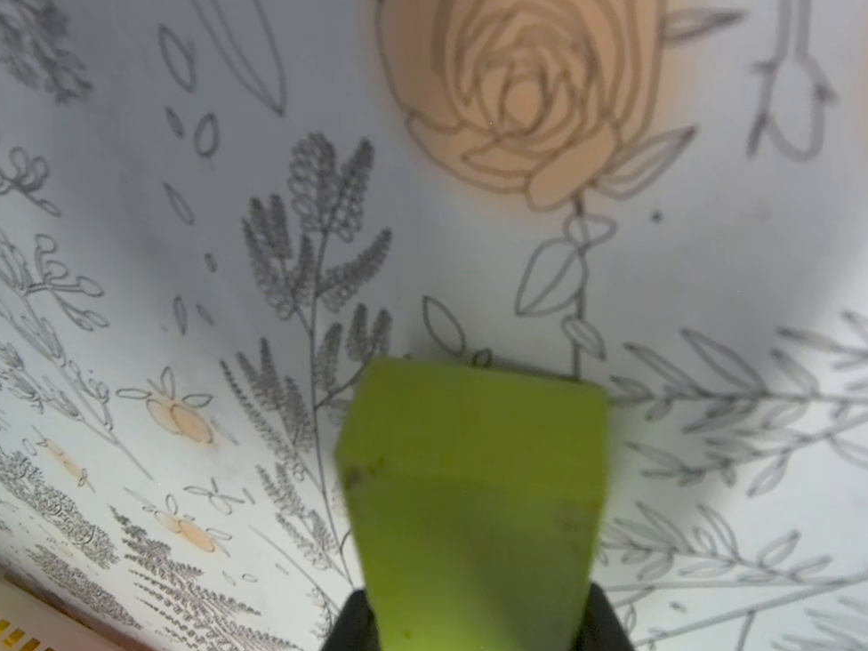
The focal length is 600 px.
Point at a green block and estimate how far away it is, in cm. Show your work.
Position in the image: (469, 451)
Endpoints: (348, 510), (591, 556)
Apparent size = √((591 − 348)² + (556 − 510)²) = 247 px
True size ≈ 2.8 cm
Distance = focal length × true size / apparent size = 600 × 2.8 / 247 = 6.8 cm
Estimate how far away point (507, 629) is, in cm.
7.9
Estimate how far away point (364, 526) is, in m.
0.072
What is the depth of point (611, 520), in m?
0.089
